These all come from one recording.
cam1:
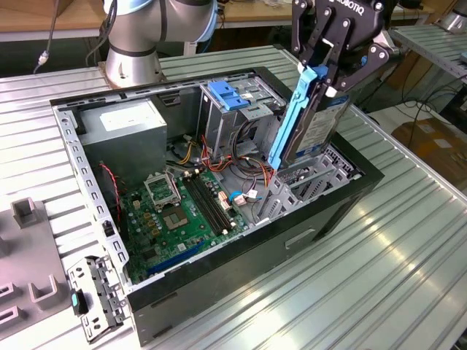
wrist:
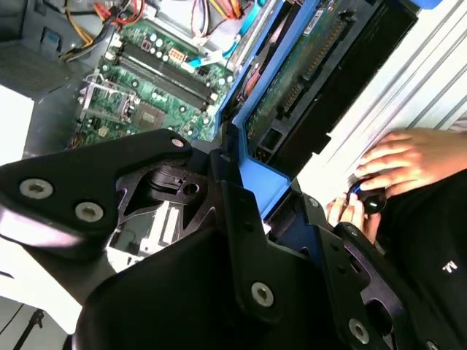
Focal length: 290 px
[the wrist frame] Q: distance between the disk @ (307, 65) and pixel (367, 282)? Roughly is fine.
0.09m
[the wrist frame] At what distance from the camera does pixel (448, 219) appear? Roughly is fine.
0.56m
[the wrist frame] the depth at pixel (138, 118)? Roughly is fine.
0.43m
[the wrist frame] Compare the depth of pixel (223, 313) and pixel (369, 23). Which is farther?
pixel (369, 23)
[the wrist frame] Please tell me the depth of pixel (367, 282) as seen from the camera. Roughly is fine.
0.11m
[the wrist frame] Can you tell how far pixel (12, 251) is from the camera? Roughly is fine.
0.06m
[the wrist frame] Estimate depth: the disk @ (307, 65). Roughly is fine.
0.12m
